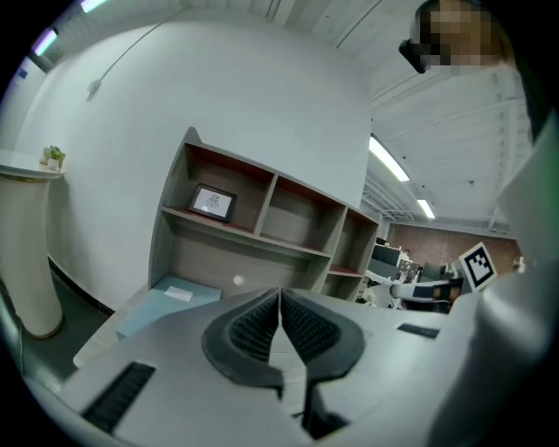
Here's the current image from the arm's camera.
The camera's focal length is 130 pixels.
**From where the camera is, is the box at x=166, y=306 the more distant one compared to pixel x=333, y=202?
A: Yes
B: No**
B

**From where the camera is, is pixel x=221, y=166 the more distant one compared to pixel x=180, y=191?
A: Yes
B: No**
A

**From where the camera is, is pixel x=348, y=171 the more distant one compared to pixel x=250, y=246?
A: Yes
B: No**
A

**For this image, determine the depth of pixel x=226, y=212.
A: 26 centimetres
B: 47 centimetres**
B

